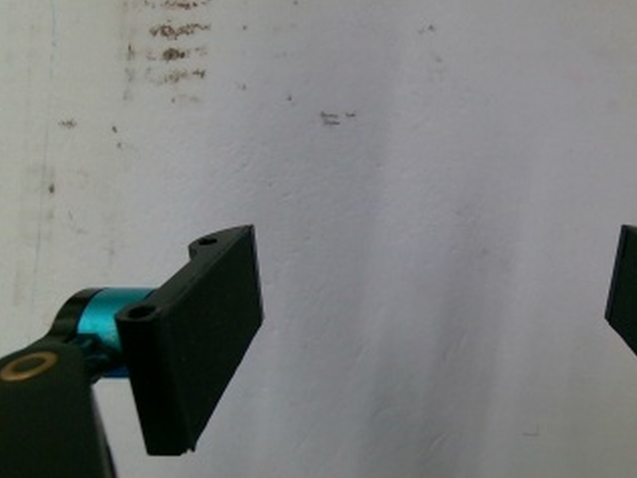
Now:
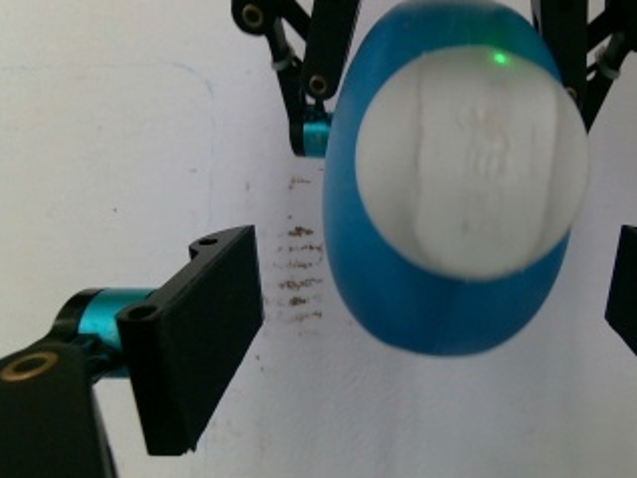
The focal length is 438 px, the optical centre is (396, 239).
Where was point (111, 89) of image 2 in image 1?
out of view
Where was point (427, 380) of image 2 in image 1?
[342, 173]
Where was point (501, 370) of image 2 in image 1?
[448, 166]
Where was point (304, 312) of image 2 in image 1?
[181, 69]
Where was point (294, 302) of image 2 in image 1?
[169, 55]
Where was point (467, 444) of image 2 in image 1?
[390, 266]
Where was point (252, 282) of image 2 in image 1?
on the gripper
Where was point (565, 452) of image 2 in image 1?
[528, 287]
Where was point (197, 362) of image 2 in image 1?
on the gripper
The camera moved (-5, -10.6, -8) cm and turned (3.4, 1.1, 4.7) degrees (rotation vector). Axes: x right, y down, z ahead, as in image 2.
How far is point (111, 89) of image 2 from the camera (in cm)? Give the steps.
Match in image 1: out of view, so can't triangulate
Depth: about 30.2 cm
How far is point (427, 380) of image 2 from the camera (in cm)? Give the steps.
Match in image 1: (342, 173)
Lens distortion: small
Without the rotation = (342, 173) rotated by (-3.4, -1.1, -4.7) degrees = (330, 204)
Parallax in y = 204 - 380 = -176 px
Pixels from centre = 204 - 239 = -35 px
Depth = (focal length * move down - pixels from centre * move ahead) / parallax = (438 * (-10.6) - (-35) * (-8)) / (-176) = (-4642.8 - 280) / (-176) = -4922.8 / (-176) = 28.0 cm
